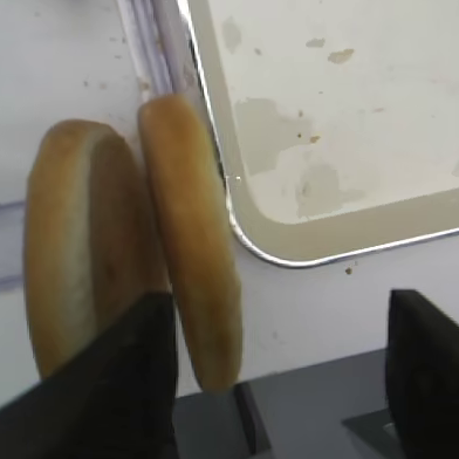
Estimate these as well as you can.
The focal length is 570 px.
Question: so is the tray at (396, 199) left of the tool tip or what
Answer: No.

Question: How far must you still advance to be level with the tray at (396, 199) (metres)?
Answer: 0.128 m.

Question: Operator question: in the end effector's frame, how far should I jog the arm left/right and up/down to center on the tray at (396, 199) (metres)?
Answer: Right: 0.051 m, down: 0.020 m.

